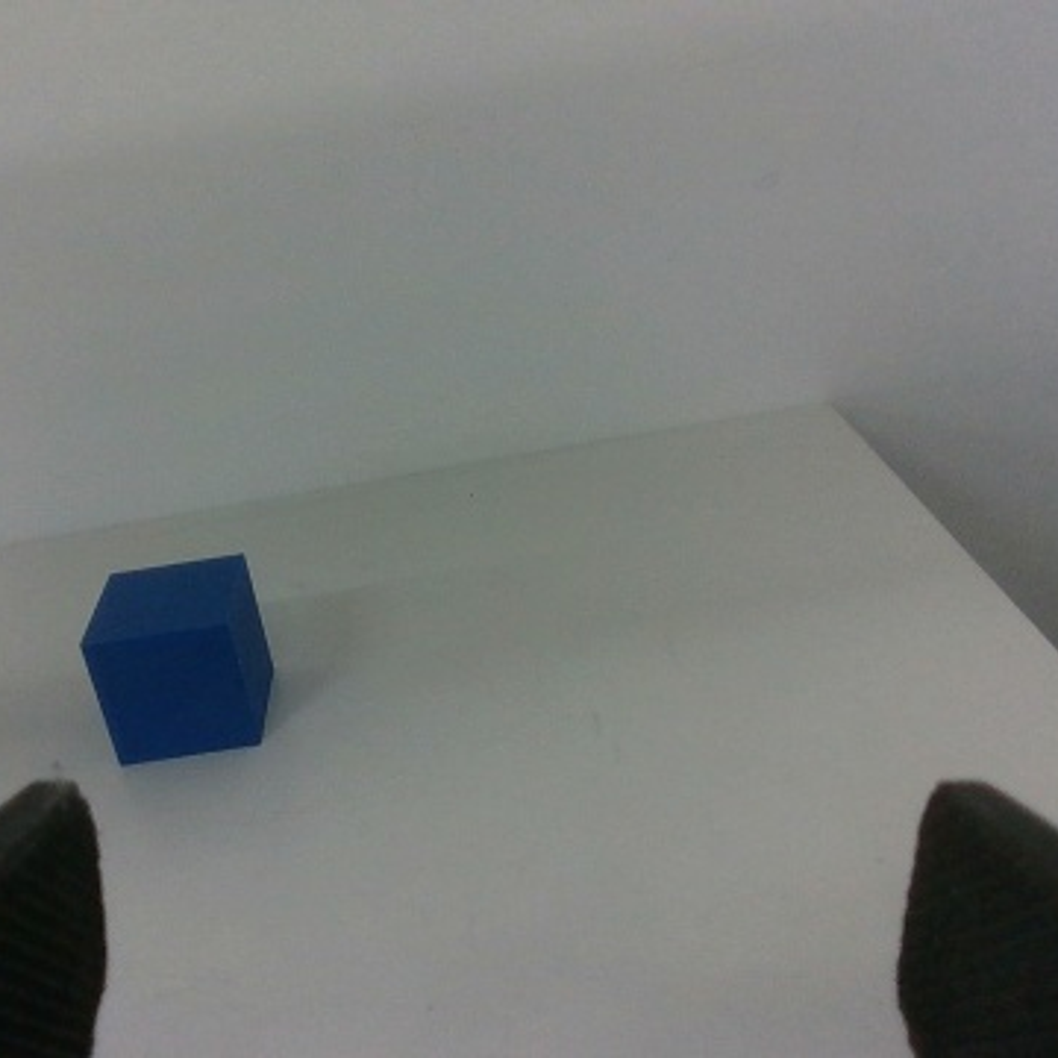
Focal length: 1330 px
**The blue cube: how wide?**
6.3 cm

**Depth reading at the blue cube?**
44.6 cm

